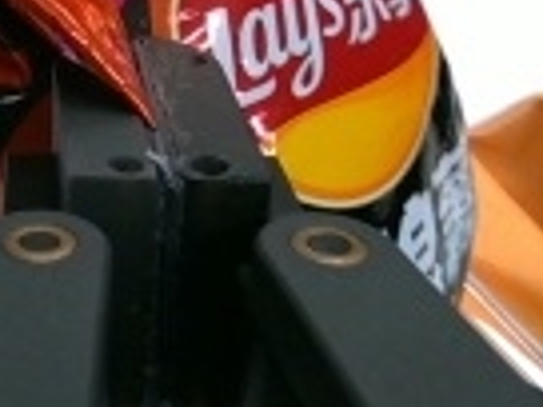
Question: Work out whether point (293, 21) or point (17, 121) is the more distant one. Use a full sentence.
Answer: In terms of distance to the camera, between point (293, 21) and point (17, 121) the larger belongs to point (293, 21).

Question: What's the camera depth reading for point (493, 189) in centimetres? No need to be exact. Use a full sentence.
Answer: The photo places point (493, 189) at a depth of 37 cm.

Question: Give an estimate of the distance between point (293, 21) and point (221, 397). [centimetres] No need to be exact. Use a full sentence.
Answer: The distance from point (293, 21) to point (221, 397) is 8 cm.

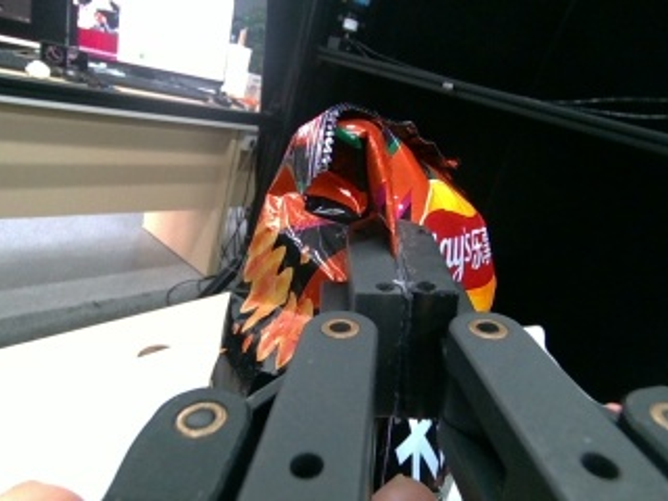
Question: Work out whether point (399, 21) or point (182, 130) is the more distant one. Use a full sentence.
Answer: In terms of distance to the camera, between point (399, 21) and point (182, 130) the larger belongs to point (182, 130).

Question: What's the camera depth reading for point (216, 130) in centimetres? No need to be exact. Use a full sentence.
Answer: The photo places point (216, 130) at a depth of 183 cm.

Question: Give an estimate of the distance between point (376, 78) and point (662, 372). [centimetres] No need to be exact. Use a full sentence.
Answer: The distance from point (376, 78) to point (662, 372) is 111 cm.

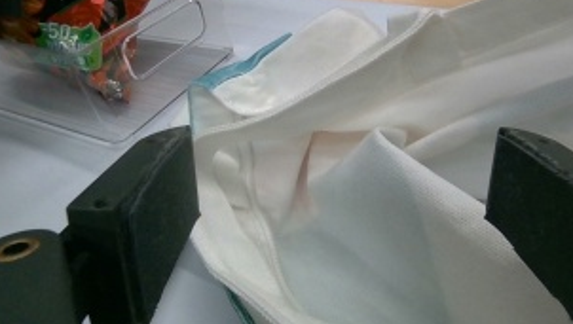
Question: What's the camera depth reading for point (518, 152) in centimetres? No need to be exact. Use a full sentence.
Answer: The photo places point (518, 152) at a depth of 9 cm.

Question: Give an estimate of the distance between point (78, 251) and point (88, 167). [centimetres] No need to be exact. Use a full sentence.
Answer: The distance from point (78, 251) to point (88, 167) is 25 cm.

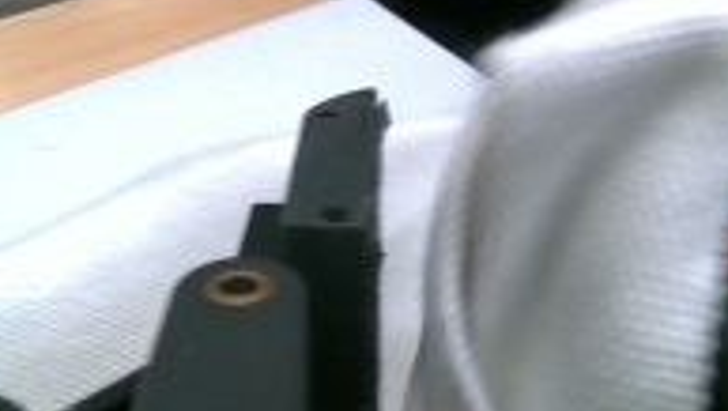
Question: What's the camera depth reading for point (439, 24) in centimetres? No need to be exact. Use a full sentence.
Answer: The photo places point (439, 24) at a depth of 147 cm.

Question: Give an estimate of the distance between point (205, 299) and point (190, 133). [centimetres] No need to be exact. Use a full sentence.
Answer: The distance from point (205, 299) to point (190, 133) is 30 cm.

